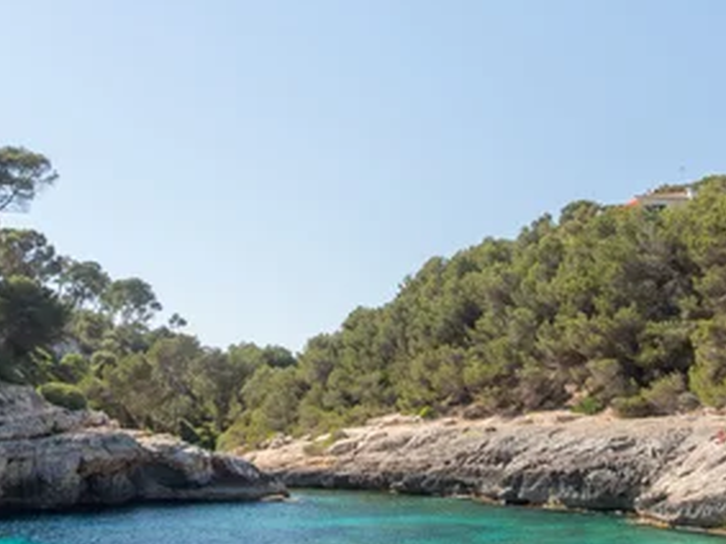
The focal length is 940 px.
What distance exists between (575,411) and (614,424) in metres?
5.53

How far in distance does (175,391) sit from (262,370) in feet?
19.7

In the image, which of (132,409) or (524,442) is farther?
(132,409)

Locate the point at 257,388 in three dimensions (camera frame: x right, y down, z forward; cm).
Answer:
(-695, 776, 6302)

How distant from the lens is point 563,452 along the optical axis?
3383cm

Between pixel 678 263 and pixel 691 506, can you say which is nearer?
pixel 691 506

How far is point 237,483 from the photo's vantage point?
134 feet

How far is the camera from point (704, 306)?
124ft

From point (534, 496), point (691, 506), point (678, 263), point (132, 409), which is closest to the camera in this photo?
point (691, 506)

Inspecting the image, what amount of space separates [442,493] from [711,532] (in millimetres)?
15296

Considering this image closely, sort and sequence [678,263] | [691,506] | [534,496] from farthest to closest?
[678,263]
[534,496]
[691,506]

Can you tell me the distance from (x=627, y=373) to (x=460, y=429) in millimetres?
7594

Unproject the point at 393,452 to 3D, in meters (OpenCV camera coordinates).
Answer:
(1.43, 8.19, 42.84)

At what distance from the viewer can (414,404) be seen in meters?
49.2

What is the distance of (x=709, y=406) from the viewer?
110 ft

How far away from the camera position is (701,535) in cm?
2601

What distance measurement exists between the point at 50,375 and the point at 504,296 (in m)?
25.2

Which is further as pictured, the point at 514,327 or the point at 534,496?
the point at 514,327

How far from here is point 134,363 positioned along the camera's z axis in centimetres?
5373

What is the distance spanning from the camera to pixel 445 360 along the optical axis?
156 ft

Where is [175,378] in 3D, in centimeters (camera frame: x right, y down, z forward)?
(-1247, 711, 6348)

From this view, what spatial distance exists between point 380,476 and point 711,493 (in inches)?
752

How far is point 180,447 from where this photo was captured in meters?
40.3
